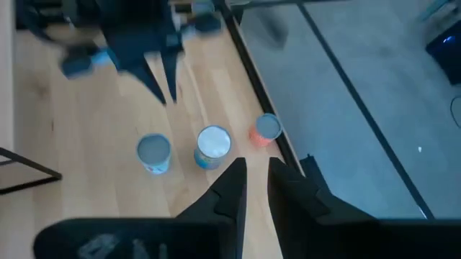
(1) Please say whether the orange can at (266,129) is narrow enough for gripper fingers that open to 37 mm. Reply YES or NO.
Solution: NO.
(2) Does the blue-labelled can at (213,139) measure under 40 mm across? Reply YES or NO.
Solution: NO.
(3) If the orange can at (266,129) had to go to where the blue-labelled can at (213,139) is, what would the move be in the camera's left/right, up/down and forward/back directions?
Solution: 117 mm to the left; 19 mm down; 76 mm back.
